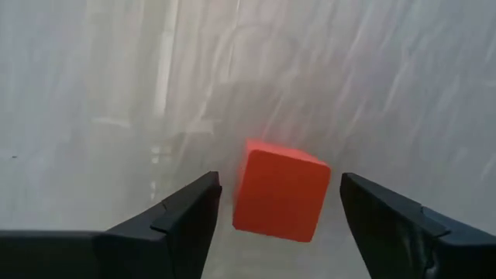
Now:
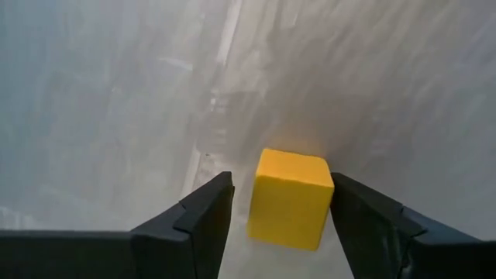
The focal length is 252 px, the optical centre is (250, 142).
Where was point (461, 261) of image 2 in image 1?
on the gripper
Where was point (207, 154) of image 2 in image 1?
[15, 156]
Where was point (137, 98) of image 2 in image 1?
out of view
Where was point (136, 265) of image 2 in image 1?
on the gripper
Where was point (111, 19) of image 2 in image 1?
out of view
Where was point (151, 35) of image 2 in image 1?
out of view
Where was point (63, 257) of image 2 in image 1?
on the gripper
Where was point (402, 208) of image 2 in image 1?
on the gripper
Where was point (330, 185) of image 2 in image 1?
on the gripper
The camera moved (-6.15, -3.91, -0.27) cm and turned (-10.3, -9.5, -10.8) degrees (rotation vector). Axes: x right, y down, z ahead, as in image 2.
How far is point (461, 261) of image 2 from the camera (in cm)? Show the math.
In image 1: it moves with the camera, so can't triangulate
Depth ≈ 4.3 cm
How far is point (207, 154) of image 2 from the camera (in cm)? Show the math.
In image 1: (15, 156)
Lens distortion: small
With the camera's turn undone = (15, 156) rotated by (10.3, 9.5, 10.8) degrees = (85, 76)
Shift in x = 85 - 207 = -122 px
Pixels from centre = 85 - 250 = -165 px
Depth = (focal length · move right - pixels from centre · move ahead) / shift = (252 · (-6.15) - (-165) · (-0.27)) / (-122) = (-1549.8 - 44.55) / (-122) = -1594.35 / (-122) = 13.1 cm
